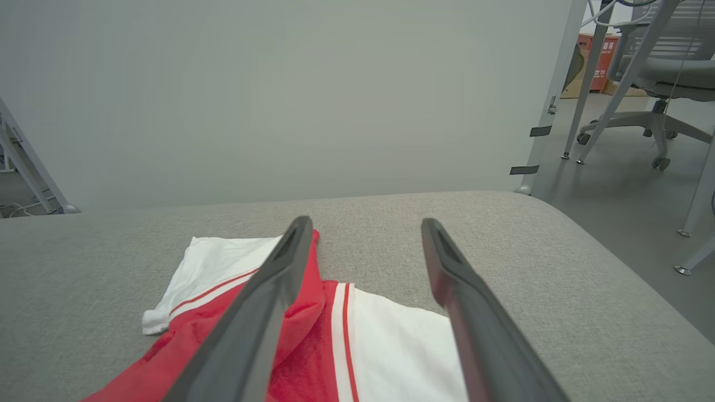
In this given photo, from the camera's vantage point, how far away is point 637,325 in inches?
8.68

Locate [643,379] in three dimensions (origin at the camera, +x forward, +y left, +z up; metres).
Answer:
(0.183, -0.206, -0.130)

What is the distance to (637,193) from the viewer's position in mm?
1109

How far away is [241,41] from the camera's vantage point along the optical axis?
50.1 centimetres

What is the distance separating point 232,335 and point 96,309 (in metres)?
0.29

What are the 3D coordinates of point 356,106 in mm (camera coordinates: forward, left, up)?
(565, 1, 192)

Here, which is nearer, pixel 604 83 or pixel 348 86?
pixel 348 86

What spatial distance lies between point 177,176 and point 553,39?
33.37 inches

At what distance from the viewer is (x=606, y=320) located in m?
0.23

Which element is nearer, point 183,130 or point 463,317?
point 463,317

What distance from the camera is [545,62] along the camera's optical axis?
0.52 meters

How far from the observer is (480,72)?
0.53 m

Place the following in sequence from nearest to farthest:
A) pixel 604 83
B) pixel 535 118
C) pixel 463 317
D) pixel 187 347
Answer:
pixel 463 317 → pixel 187 347 → pixel 535 118 → pixel 604 83

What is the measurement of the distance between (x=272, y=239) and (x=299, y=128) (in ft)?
1.12

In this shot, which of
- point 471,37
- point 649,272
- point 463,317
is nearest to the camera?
point 463,317

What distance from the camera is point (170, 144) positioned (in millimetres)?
610

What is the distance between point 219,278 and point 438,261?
8.83 inches

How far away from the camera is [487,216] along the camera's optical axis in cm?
36.4

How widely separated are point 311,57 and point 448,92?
278mm

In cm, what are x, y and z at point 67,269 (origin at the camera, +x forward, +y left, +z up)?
(29.4, 32.6, -7.9)

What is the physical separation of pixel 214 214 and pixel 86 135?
483 millimetres

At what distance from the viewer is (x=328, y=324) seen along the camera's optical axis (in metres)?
0.22

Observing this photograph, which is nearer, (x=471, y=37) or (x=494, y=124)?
(x=471, y=37)
